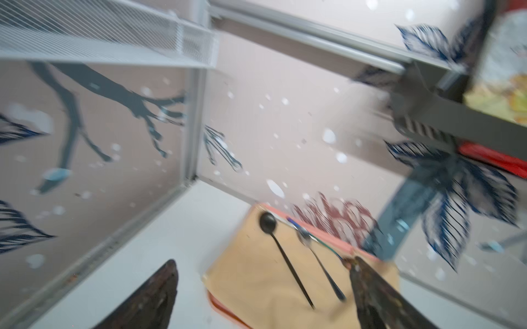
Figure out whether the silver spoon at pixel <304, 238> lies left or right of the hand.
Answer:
right
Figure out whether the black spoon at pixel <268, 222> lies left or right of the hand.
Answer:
right
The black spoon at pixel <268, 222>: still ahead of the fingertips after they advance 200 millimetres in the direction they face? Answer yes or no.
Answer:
yes
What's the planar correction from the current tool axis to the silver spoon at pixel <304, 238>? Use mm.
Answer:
right 106 millimetres, then down 282 millimetres
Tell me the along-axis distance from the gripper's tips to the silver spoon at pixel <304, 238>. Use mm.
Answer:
about 269 millimetres
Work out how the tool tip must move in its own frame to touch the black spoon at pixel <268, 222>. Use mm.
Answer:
right 16 millimetres, then down 247 millimetres, then forward 285 millimetres
